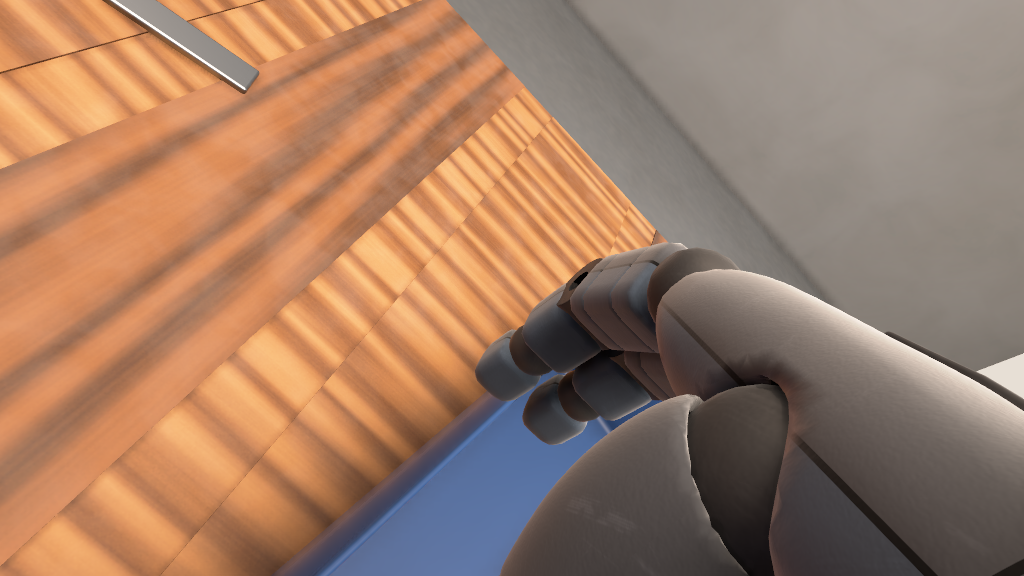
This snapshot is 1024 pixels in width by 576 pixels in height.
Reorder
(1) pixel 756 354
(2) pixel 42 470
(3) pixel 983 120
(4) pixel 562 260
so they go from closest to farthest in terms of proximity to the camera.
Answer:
(1) pixel 756 354 → (2) pixel 42 470 → (4) pixel 562 260 → (3) pixel 983 120

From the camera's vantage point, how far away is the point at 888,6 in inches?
86.64

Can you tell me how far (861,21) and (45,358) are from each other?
8.543 feet

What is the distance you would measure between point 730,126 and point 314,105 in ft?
7.51

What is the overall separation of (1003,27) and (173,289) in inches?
105.29

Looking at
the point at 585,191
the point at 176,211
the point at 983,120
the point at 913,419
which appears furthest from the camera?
the point at 983,120

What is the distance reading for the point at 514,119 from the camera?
0.89m

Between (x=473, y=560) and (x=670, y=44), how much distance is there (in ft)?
7.92

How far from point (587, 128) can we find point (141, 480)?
1856 millimetres

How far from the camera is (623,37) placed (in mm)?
2537

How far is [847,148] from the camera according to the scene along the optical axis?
2.49m

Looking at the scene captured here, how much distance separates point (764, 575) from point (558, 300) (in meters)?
0.10

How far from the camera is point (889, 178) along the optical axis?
2495 mm

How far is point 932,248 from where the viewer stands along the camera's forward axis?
2.58 m

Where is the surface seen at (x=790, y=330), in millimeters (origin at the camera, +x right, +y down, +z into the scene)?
(34, 5, 78)

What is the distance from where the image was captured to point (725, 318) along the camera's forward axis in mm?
88

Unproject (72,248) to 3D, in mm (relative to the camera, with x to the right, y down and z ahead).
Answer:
(-279, -25, 404)

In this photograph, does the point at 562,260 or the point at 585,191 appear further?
the point at 585,191

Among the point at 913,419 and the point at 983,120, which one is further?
the point at 983,120

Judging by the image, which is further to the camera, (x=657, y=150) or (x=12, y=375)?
(x=657, y=150)

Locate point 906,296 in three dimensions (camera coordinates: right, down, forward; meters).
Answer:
(1.689, 0.036, 2.723)

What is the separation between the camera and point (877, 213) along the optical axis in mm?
2580

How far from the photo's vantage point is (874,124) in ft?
7.91
